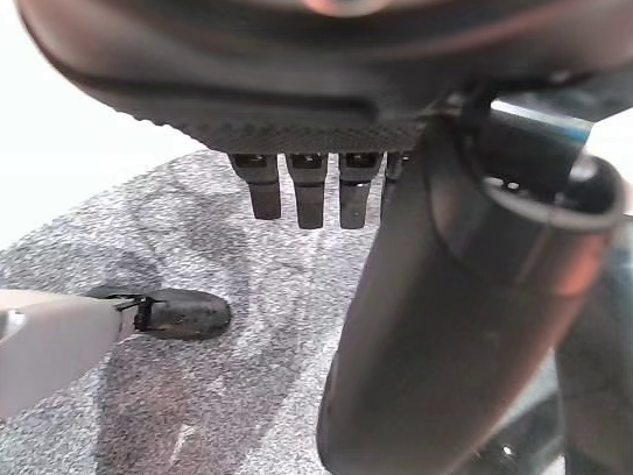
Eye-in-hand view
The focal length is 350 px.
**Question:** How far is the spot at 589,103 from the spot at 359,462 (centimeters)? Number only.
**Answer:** 8.8

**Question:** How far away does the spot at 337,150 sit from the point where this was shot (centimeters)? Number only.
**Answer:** 8.6

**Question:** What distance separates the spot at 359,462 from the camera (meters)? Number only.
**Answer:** 0.086

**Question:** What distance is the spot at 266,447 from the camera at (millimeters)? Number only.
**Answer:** 500

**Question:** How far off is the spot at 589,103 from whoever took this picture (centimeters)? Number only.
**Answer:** 5.3

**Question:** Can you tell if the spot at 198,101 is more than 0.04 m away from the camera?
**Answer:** yes

